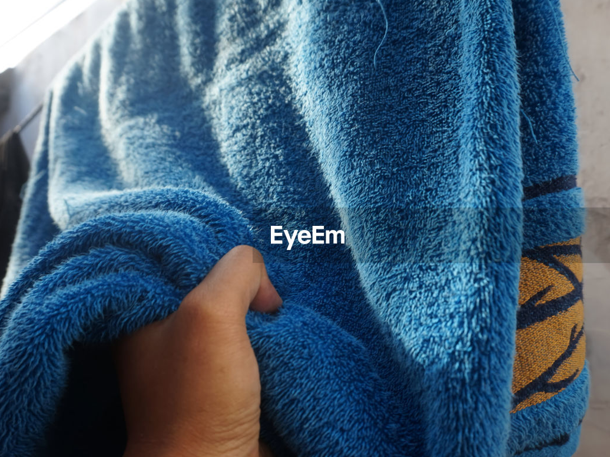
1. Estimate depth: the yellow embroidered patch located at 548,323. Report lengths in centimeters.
26.6
